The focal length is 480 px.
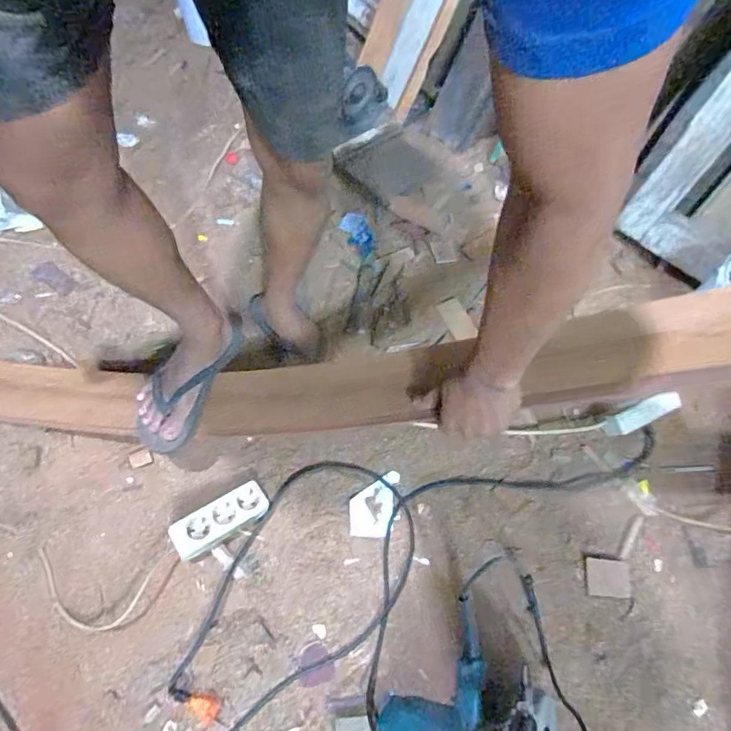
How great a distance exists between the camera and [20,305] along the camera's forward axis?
101.8cm

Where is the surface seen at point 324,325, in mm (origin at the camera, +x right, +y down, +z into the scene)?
(-86, -83, 1013)

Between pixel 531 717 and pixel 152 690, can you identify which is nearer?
pixel 531 717

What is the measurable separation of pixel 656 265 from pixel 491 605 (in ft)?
2.65

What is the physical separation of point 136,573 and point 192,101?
4.263ft

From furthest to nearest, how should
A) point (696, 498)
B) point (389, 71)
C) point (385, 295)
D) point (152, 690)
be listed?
1. point (389, 71)
2. point (385, 295)
3. point (696, 498)
4. point (152, 690)

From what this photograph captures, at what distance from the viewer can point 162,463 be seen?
866 millimetres

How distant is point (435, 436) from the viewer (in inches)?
35.69

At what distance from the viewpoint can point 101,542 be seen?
0.80 m

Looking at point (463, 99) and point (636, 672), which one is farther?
point (463, 99)

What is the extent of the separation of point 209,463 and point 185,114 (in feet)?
3.64

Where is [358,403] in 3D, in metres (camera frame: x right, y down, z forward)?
(-0.014, 0.074, 0.938)

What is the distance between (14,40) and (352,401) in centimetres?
69.4

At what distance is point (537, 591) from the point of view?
2.538 ft

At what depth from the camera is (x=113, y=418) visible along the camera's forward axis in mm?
907

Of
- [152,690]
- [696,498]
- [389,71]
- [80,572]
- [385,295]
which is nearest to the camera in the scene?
[152,690]

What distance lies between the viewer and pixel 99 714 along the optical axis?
2.248ft

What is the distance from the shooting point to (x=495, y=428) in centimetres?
55.0

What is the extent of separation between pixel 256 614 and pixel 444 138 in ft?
3.84

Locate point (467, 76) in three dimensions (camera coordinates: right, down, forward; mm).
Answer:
(252, -716, 1197)

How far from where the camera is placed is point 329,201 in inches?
45.21

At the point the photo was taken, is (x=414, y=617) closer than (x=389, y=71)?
Yes

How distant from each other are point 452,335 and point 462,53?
0.73 m
